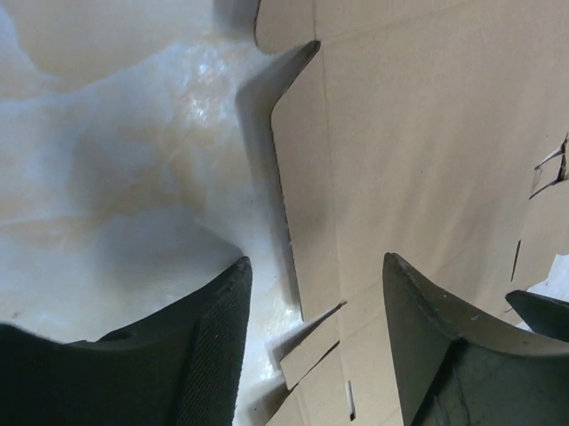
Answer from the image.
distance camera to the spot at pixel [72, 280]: 12 cm.
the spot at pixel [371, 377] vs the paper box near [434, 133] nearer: The paper box near [434, 133].
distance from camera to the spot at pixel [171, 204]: 13 cm.
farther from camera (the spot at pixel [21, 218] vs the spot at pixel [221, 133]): The spot at pixel [221, 133].
